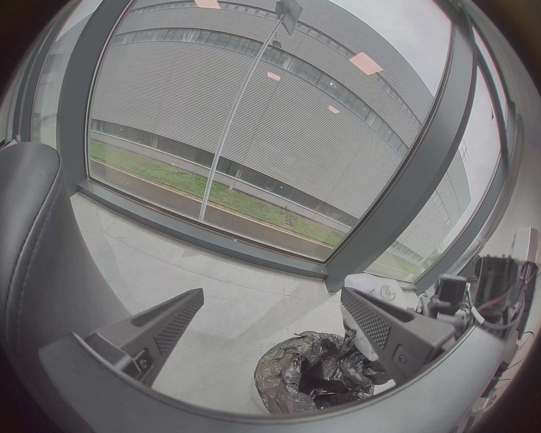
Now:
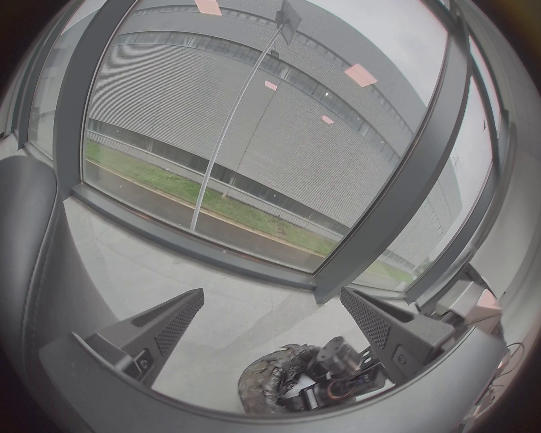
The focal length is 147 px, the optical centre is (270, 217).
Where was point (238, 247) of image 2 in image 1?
[246, 239]
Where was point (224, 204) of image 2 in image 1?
[231, 197]
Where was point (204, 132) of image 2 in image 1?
[208, 126]
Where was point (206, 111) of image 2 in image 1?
[210, 105]
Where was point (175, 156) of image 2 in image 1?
[181, 151]
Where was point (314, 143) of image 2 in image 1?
[320, 133]
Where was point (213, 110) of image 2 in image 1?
[217, 103]
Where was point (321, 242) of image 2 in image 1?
[329, 233]
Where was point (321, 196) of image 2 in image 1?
[329, 187]
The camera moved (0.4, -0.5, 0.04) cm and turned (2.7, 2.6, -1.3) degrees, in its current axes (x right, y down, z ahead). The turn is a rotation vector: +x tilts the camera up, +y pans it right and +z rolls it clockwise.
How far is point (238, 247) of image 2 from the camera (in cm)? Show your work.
Match in image 1: (246, 239)
Lens distortion: small
With the camera's turn undone = (246, 239) rotated by (-2.7, -2.6, 1.3) degrees = (238, 246)
Parallax in y = 246 − 247 = -1 px, too small to triangulate
Depth ≈ 66.6 cm
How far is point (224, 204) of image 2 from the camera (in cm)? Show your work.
Match in image 1: (231, 197)
Lens distortion: small
With the camera's turn undone = (231, 197) rotated by (-2.7, -2.6, 1.3) degrees = (224, 203)
Parallax in y = 203 − 204 = -1 px, too small to triangulate
Depth ≈ 56.1 cm
